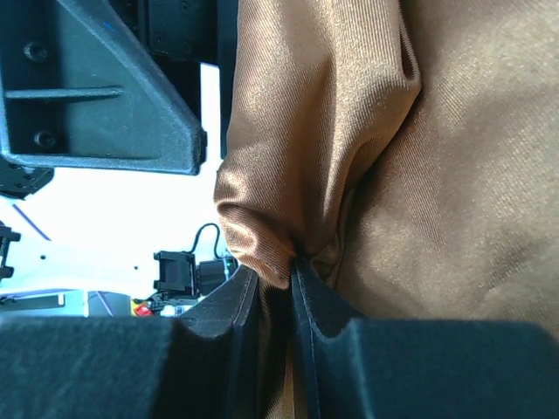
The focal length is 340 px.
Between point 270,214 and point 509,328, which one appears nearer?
point 509,328

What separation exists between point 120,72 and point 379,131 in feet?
0.27

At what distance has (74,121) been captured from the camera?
0.12 metres

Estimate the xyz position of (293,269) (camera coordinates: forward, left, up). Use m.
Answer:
(0.119, -0.005, -0.019)

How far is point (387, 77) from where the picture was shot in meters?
0.09

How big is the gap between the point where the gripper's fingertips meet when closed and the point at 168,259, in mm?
443

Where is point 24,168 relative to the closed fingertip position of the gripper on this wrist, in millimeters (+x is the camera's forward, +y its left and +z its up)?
(87, 176, 51)

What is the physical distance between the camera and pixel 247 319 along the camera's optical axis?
0.255 feet

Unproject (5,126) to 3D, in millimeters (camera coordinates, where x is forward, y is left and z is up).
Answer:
(112, 91, 29)

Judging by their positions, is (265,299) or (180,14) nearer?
(265,299)

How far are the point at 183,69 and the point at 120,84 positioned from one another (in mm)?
82

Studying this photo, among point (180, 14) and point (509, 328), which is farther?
point (180, 14)

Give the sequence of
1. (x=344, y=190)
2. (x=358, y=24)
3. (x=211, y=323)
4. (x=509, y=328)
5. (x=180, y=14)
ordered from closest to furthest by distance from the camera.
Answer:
(x=509, y=328) → (x=211, y=323) → (x=358, y=24) → (x=344, y=190) → (x=180, y=14)

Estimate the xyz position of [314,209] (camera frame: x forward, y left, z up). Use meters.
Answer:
(0.120, -0.012, 0.002)

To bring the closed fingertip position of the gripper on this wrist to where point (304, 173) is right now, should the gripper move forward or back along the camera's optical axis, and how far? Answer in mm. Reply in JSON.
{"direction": "back", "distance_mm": 32}

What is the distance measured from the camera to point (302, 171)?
117 millimetres

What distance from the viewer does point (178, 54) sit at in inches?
6.60

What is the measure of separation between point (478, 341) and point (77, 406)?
0.119 ft

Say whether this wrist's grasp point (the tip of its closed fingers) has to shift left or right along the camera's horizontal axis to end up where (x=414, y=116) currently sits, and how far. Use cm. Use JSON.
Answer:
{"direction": "right", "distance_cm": 4.0}

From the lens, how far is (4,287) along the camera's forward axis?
402 millimetres

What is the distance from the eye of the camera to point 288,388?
0.11m

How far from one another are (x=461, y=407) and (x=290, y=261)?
92 millimetres

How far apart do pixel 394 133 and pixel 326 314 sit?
5.9 centimetres

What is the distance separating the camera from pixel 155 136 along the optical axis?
9.9 centimetres

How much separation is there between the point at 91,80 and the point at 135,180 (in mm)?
747

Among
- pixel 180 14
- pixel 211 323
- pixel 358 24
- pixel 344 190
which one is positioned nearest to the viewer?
pixel 211 323

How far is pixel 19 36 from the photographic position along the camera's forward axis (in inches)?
4.42
